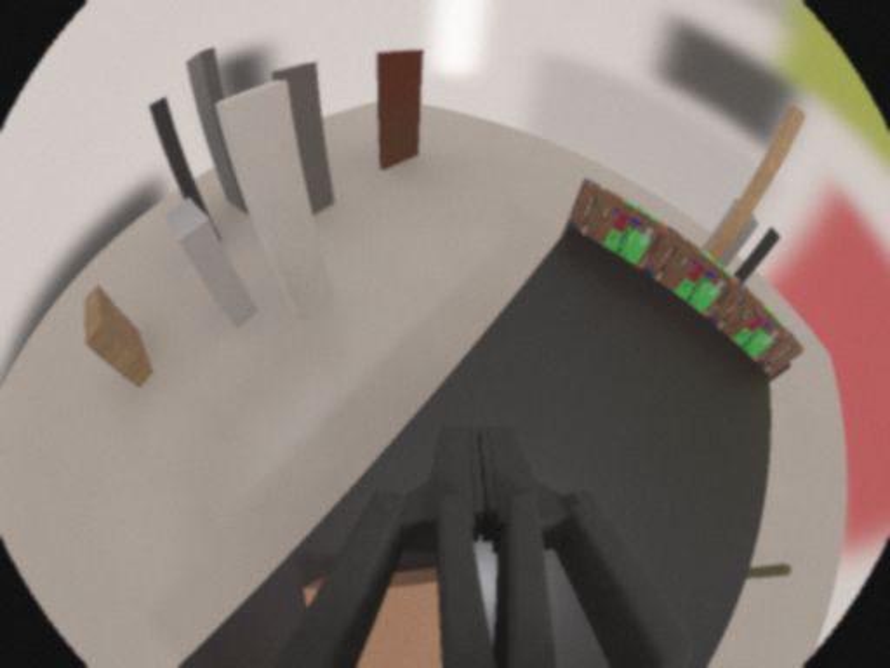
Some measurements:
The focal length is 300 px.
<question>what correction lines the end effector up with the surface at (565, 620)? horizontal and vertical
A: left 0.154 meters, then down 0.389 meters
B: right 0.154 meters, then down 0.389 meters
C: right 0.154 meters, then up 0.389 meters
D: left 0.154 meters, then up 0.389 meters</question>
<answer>B</answer>
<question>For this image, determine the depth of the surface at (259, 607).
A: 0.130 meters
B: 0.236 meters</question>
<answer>B</answer>
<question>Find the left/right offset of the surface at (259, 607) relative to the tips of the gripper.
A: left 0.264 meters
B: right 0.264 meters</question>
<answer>A</answer>
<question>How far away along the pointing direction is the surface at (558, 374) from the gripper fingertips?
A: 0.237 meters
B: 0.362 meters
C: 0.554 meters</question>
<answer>B</answer>
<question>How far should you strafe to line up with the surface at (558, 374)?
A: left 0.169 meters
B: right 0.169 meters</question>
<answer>B</answer>
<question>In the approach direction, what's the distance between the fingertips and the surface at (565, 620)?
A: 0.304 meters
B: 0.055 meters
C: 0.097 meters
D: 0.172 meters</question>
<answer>B</answer>
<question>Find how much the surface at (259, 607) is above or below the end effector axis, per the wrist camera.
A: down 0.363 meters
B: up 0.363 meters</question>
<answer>A</answer>
